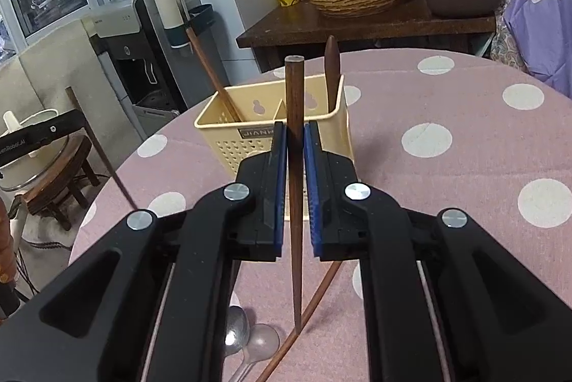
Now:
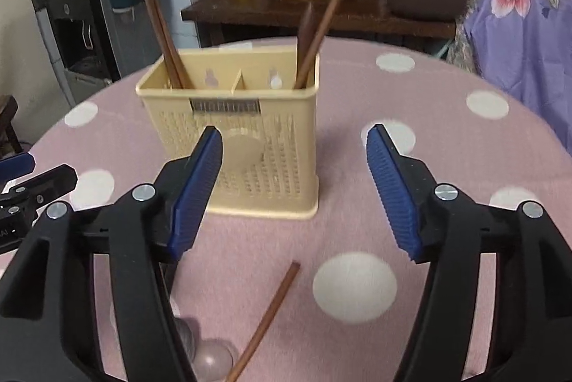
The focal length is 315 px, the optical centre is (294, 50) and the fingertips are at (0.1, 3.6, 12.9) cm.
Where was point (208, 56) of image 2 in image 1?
[253, 88]
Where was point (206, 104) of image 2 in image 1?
[253, 130]
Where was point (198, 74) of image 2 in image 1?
[246, 105]
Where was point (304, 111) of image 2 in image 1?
[330, 129]
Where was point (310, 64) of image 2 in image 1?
[334, 88]
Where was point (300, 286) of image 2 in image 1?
[342, 277]
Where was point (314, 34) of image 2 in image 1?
[334, 61]
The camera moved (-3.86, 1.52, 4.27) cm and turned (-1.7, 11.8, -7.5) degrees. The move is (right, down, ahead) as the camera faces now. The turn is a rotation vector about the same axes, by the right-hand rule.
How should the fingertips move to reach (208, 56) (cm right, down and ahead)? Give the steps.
In image 1: (253, 88)
Lens distortion: too large to triangulate
Depth by eye ≈ 27.9 cm
Right of the camera ≈ -7.9 cm
Down from the camera ≈ 0.5 cm
Offset = (right, down, depth) − fingertips = (-7.9, 0.5, 27.9) − (0.1, 3.6, 12.9) = (-8.0, -3.1, 15.0) cm
Is that point where the fingertips would close? no
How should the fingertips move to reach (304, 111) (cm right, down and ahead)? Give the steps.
In image 1: (330, 129)
Lens distortion: small
Without the rotation = (330, 129) rotated by (1.7, -11.8, 7.5) degrees = (255, 119)
Disparity in x = 255 − 304 = -49 px
Pixels from centre = 255 − 294 = -39 px
Depth = (focal length × move right − pixels from centre × move ahead) / disparity = (315 × (-3.86) − (-39) × 4.27) / (-49) = (-1215.9 − (-166.53)) / (-49) = -1049.37 / (-49) = 21.4 cm
Right of the camera = (x − centre x) × depth / focal length = (304 − 294) × 21.4 / 315 = 0.7 cm
Down from the camera = (y − centre y) × depth / focal length = (111 − 50) × 21.4 / 315 = 4.1 cm
Offset = (right, down, depth) − fingertips = (0.7, 4.1, 21.4) − (0.1, 3.6, 12.9) = (0.6, 0.5, 8.5) cm
Is that point where the fingertips would close? no
